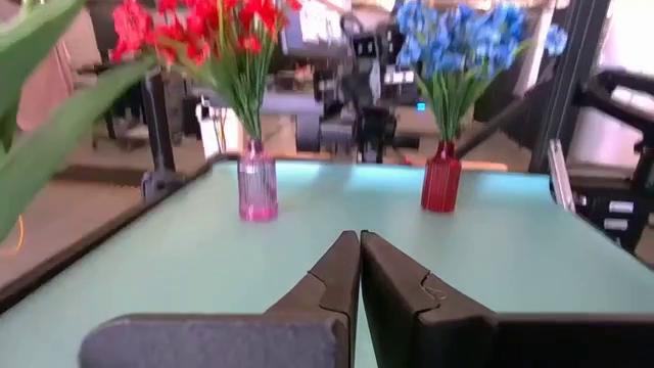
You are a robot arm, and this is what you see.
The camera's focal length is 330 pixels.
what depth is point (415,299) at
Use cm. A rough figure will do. It's about 6 cm away.
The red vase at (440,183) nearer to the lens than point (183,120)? Yes
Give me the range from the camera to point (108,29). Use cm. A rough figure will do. It's roughly 339 cm from the lens.
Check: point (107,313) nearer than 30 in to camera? Yes
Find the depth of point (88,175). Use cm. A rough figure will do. 310 cm from the camera.
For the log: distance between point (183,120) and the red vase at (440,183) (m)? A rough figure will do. Just about 3.76 m.
